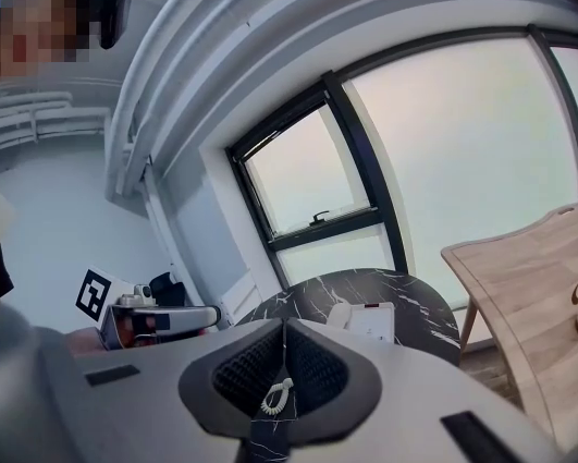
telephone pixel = <366, 319>
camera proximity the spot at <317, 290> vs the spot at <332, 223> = the spot at <317, 290>
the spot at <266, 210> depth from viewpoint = 134.7 centimeters
